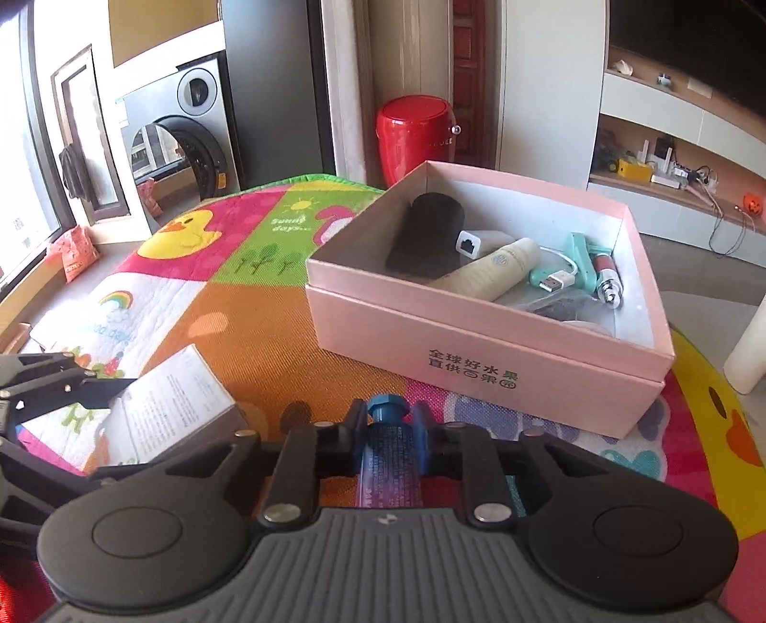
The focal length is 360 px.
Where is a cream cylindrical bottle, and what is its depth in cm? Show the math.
Location: (488, 278)
Opposite edges: (480, 258), (499, 296)
Span in the image = √((499 − 480)² + (296 − 258)²) = 42 px
Actual span ≈ 3.2 cm
Distance from the camera = focal length × actual span ÷ span in the image = 360 × 3.2 ÷ 42 = 27.4 cm
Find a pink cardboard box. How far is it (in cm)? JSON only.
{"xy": [525, 362], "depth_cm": 16.3}
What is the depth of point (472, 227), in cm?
32.9
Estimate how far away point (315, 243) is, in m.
0.338
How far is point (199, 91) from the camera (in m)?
0.936
